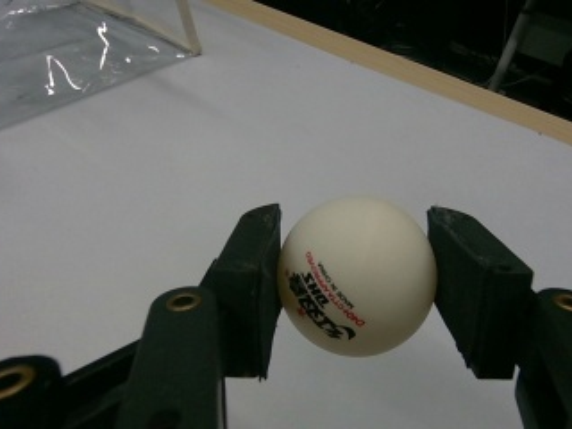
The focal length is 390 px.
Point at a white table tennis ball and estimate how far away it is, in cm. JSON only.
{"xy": [356, 260], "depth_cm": 8.1}
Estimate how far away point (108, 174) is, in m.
0.267
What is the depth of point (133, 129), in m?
0.304
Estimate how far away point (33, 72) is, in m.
0.351
